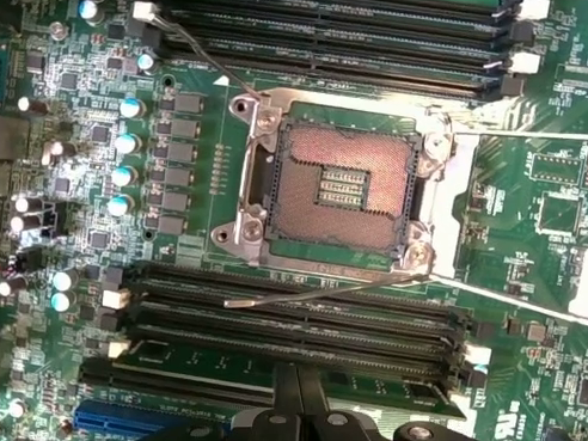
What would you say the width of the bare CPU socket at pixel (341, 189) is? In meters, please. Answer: 0.058m wide.
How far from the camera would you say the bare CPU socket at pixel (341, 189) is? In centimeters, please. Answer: Somewhere near 20.1cm.
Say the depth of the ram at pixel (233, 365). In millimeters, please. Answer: 193mm.
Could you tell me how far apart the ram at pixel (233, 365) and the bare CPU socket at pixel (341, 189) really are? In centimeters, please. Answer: 8.6cm or so.
